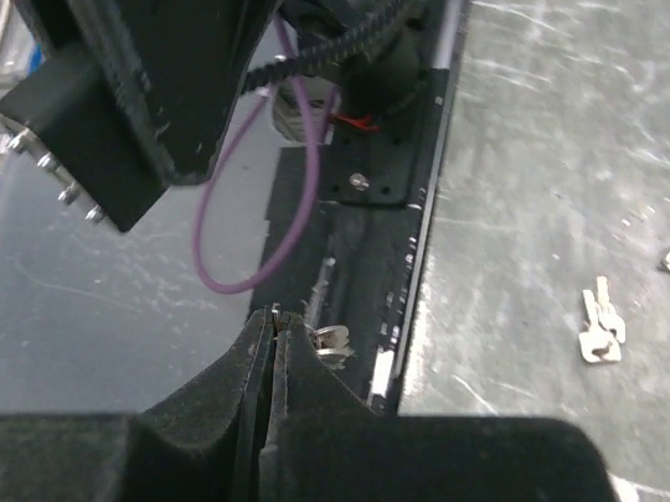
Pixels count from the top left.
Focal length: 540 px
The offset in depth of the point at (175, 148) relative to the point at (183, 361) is -31 cm.
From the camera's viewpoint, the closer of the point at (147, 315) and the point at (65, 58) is the point at (65, 58).
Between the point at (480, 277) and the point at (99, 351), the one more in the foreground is the point at (480, 277).
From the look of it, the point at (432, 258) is 38 cm from the camera.
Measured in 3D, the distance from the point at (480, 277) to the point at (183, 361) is 23 cm.
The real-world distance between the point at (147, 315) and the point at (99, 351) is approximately 6 cm.
